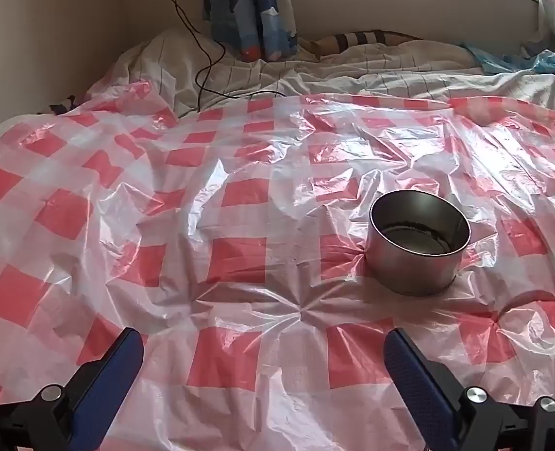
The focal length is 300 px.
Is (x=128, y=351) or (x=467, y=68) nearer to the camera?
(x=128, y=351)

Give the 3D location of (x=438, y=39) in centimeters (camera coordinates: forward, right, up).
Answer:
(86.2, 62.3, 72.2)

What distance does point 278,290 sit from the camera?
270 mm

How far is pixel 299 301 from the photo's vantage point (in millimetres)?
263

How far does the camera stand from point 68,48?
594mm

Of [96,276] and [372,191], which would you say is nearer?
[96,276]

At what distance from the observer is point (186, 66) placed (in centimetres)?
67.3

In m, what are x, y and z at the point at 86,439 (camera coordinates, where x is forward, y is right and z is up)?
(0.053, -0.051, -0.057)

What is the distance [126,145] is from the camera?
430 millimetres

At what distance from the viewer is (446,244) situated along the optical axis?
0.274 metres

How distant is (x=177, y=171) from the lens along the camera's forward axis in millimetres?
425

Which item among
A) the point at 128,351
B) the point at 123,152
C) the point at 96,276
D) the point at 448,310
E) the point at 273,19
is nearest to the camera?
the point at 128,351

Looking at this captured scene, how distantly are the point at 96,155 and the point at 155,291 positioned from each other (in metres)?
0.220

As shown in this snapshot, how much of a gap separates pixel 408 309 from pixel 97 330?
0.272m

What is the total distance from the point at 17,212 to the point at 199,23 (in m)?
0.954

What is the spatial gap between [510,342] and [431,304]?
86mm

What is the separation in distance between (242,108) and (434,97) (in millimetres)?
452

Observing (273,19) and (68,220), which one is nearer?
(68,220)

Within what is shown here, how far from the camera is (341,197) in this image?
0.351m

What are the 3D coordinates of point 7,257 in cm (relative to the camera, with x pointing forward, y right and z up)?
(19.3, -25.1, -2.4)

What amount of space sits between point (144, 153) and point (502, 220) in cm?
53.5

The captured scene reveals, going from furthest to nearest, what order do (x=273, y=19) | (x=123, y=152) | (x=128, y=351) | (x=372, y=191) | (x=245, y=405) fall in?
1. (x=273, y=19)
2. (x=123, y=152)
3. (x=372, y=191)
4. (x=245, y=405)
5. (x=128, y=351)

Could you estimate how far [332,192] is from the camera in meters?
0.360
